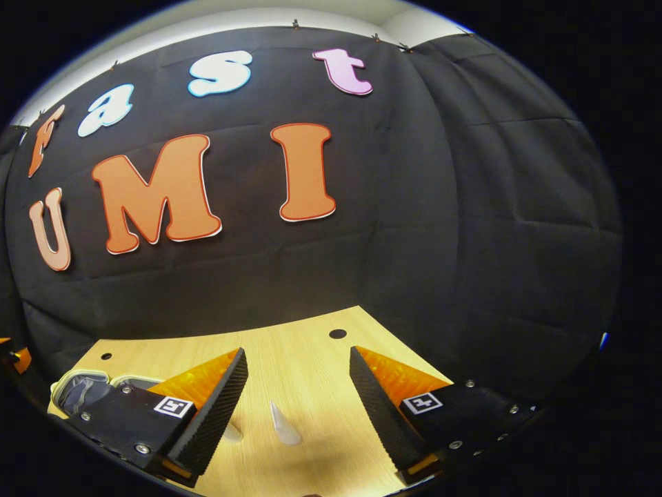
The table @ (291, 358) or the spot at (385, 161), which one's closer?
table @ (291, 358)
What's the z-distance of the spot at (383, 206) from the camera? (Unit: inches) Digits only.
29.7
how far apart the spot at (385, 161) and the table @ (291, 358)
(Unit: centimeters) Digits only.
76.1
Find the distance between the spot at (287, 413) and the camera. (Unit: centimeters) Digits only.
32.7
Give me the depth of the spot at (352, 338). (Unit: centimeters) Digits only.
61.4
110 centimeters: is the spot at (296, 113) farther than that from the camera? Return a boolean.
False
